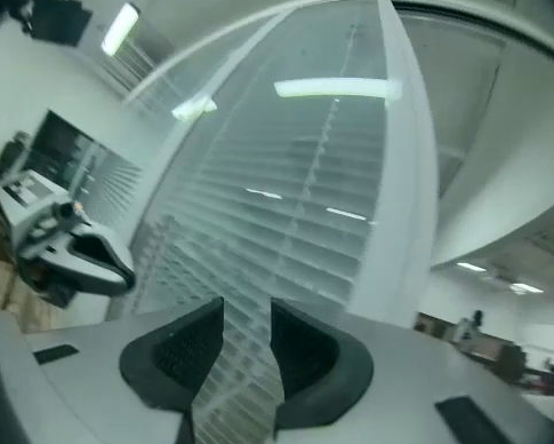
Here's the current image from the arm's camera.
> Please tell me the depth of pixel x=112, y=262 as seen from the camera. I need it in millimetres.
Approx. 125 mm
> Give me the range from the camera to pixel x=262, y=229. I need it in millimetres.
Approx. 223 mm
> Can you tell how far pixel x=248, y=228 is from the camera? I need it in millimetres.
Approx. 231 mm
> Is pixel x=326, y=187 nearer the camera than pixel x=280, y=174 is? True or false?
True
> How far into the scene is pixel x=289, y=175, counting from the camera? I need it in millimetres.
Approx. 233 mm
> What's the camera depth reading for pixel x=144, y=306? I need it in millimetres.
Approx. 253 mm
